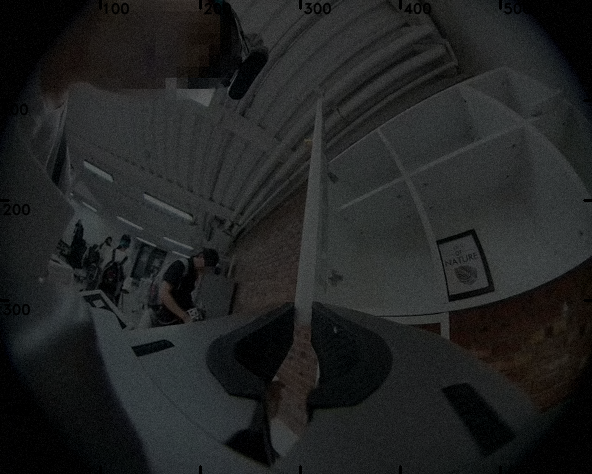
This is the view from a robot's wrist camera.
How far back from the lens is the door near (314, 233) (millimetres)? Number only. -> 131
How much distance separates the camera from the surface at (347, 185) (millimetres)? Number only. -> 690
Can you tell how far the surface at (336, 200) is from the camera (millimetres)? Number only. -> 557
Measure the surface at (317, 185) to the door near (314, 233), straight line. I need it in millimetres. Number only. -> 53
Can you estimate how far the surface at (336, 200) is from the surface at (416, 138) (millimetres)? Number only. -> 444
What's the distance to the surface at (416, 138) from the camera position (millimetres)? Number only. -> 412
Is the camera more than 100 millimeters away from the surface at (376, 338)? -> No
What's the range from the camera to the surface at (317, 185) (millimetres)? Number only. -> 144
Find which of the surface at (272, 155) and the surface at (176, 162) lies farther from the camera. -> surface at (176, 162)
